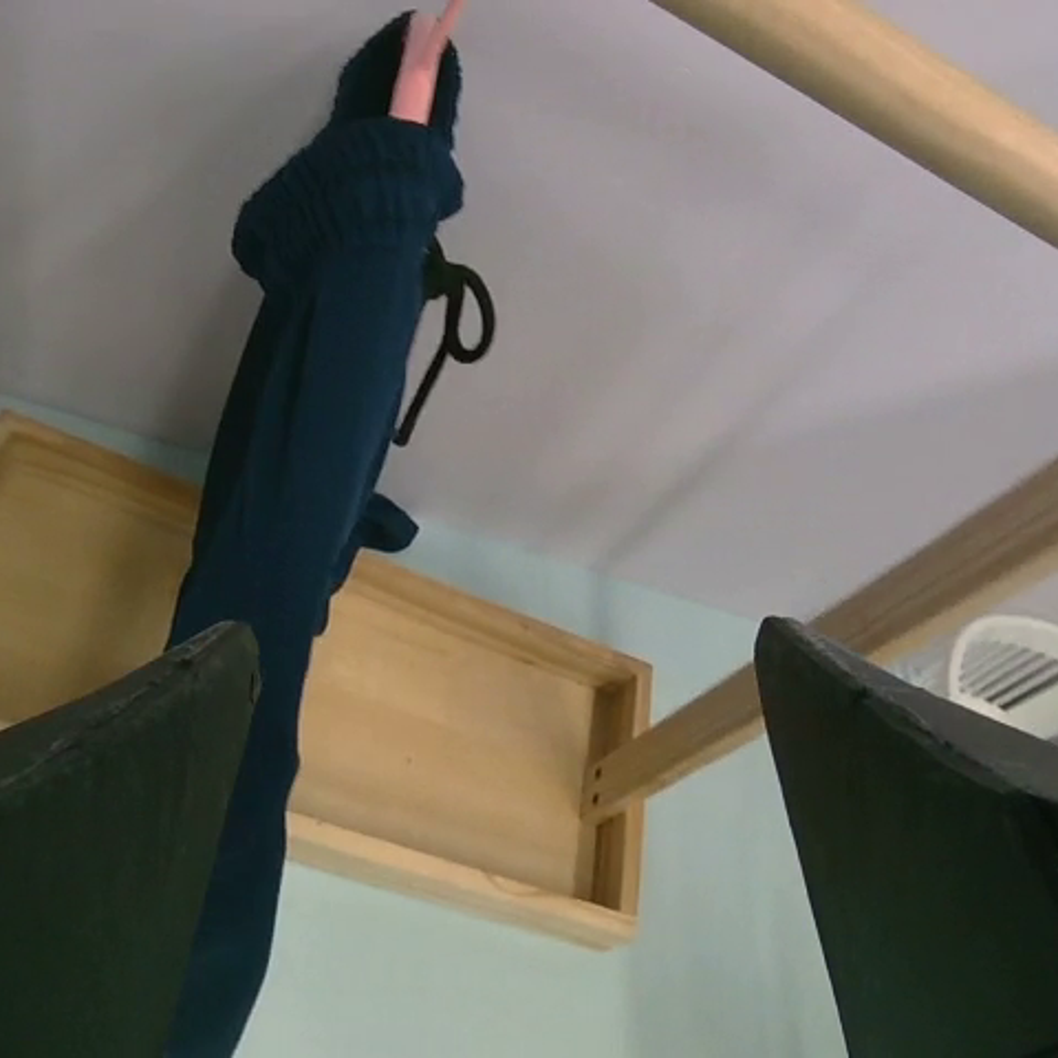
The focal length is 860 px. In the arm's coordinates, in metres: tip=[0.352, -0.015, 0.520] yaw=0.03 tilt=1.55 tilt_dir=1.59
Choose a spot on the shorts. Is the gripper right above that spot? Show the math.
Shorts: pixel (298, 532)
Going straight down, the gripper lands at: (171, 1041)
Offset right in the image ≈ -0.029 m, ignoring height (the point only appears right of the landing spot because of the viewpoint)
Offset up in the image ≈ 0.072 m
Image right, in the arm's axes = (cos(yaw), sin(yaw)) = (cos(0.03), sin(0.03)) = (1.000, 0.030)
Image up, in the arm's axes = (-sin(yaw), cos(yaw)) = (-0.030, 1.000)
Move = offset right * image right + offset up * image up = -0.029 * (1.000, 0.030) + 0.072 * (-0.030, 1.000) = (-0.031, 0.071) m
Target = tip + move = (0.352, -0.015) + (-0.031, 0.071) = (0.321, 0.056) m
Length of the move = sqrt((-0.031)^2 + 0.071^2) = 0.077 m
Lined up (within 0.02 m)? 0.077 >= 0.02, so no
